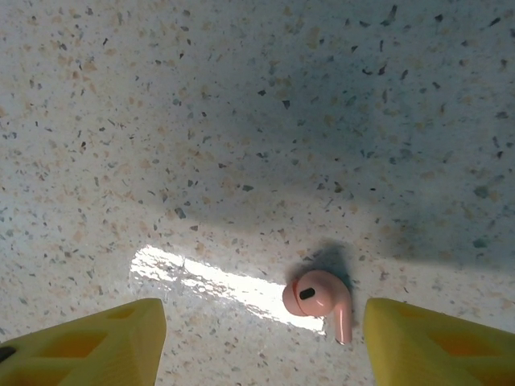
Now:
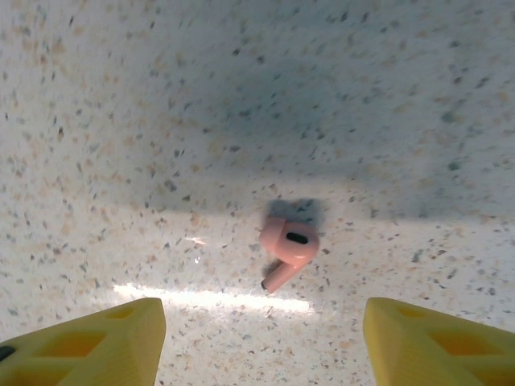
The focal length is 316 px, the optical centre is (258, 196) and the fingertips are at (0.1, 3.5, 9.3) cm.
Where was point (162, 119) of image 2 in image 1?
[180, 148]
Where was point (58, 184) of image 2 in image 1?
[75, 193]
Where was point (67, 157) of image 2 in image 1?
[87, 169]
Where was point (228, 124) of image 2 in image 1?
[244, 162]
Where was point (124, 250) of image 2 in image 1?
[129, 265]
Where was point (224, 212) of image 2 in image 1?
[230, 248]
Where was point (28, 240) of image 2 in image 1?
[43, 239]
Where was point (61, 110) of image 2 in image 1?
[86, 125]
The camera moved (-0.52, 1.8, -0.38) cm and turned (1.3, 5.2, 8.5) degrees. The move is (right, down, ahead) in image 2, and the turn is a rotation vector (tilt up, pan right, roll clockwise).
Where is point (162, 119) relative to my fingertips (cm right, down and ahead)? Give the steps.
Match in image 1: (180, 148)
Lens distortion: small
With the camera's turn undone = (180, 148) rotated by (-1.3, -5.2, -8.5) degrees = (143, 169)
Shift in y = 169 - 119 = 50 px
Pixels from centre = 169 - 196 = -27 px
Depth = (focal length * move down - pixels from centre * move ahead) / shift = (316 * 1.8 - (-27) * (-0.38)) / 50 = (568.8 - 10.26) / 50 = 558.54 / 50 = 11.2 cm
Right of the camera = (x - centre x) * depth / focal length = (162 - 258) * 11.2 / 316 = -3.4 cm
Down from the camera = (y - centre y) * depth / focal length = (119 - 196) * 11.2 / 316 = -2.7 cm
From the fingertips = (right, down, depth) - fingertips = (-3.4, -2.7, 11.2) - (0.1, 3.5, 9.3) = (-3.5, -6.2, 1.9) cm
Is that point where the fingertips would close? no
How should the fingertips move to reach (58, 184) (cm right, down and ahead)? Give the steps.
Match in image 1: (75, 193)
Lens distortion: small
With the camera's turn undone = (75, 193) rotated by (-1.3, -5.2, -8.5) degrees = (37, 231)
Shift in y = 231 - 184 = 47 px
Pixels from centre = 231 - 196 = 35 px
Depth = (focal length * move down - pixels from centre * move ahead) / shift = (316 * 1.8 - 35 * (-0.38)) / 47 = (568.8 - (-13.3)) / 47 = 582.1 / 47 = 12.4 cm
Right of the camera ≈ -8.0 cm
Down from the camera ≈ -0.5 cm
From the fingertips = (right, down, depth) - fingertips = (-8.0, -0.5, 12.4) - (0.1, 3.5, 9.3) = (-8.1, -4.0, 3.1) cm
Is that point where the fingertips would close? no
